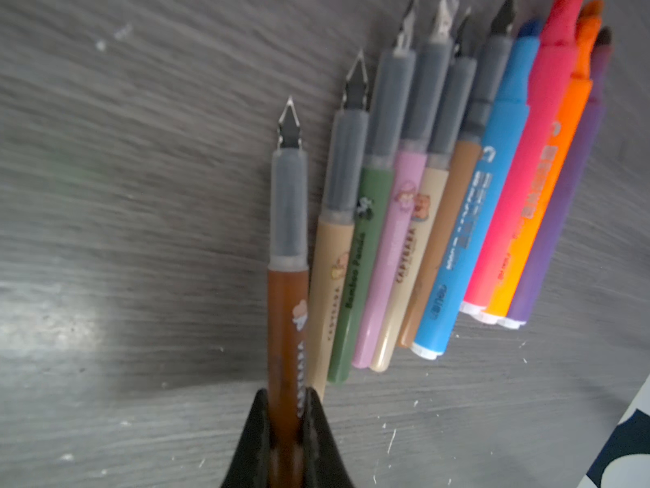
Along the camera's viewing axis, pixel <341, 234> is 3.5 in out.
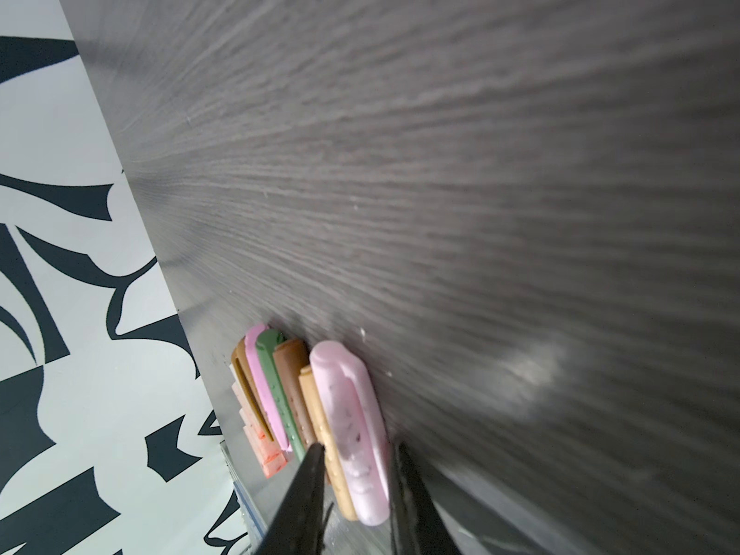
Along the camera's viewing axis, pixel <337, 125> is 2.7 in out.
